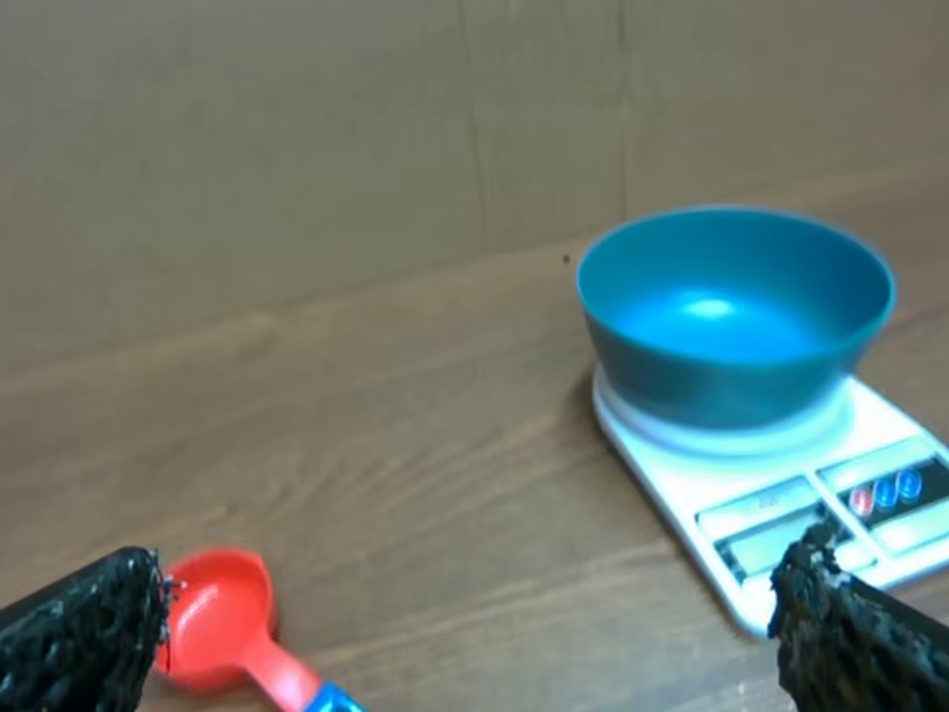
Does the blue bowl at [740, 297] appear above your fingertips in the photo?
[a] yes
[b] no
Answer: [a]
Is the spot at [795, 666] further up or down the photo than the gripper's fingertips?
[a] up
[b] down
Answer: [b]
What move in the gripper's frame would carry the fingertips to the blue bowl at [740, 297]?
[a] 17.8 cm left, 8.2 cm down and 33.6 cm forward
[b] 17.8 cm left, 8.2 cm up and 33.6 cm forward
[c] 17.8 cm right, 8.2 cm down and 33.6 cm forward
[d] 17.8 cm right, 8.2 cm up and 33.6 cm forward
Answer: [c]
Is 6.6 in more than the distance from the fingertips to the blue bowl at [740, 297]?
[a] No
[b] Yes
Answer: [a]
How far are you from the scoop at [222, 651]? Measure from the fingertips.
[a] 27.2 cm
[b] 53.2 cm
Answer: [a]
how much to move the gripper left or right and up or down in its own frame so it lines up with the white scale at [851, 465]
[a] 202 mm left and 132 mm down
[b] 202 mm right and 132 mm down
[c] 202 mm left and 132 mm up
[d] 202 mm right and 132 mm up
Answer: [b]
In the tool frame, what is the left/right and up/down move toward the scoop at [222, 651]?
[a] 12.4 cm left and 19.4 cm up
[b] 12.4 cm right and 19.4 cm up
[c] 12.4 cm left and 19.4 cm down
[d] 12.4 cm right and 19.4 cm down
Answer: [c]
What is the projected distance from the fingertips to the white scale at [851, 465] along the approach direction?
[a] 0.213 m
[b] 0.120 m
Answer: [a]
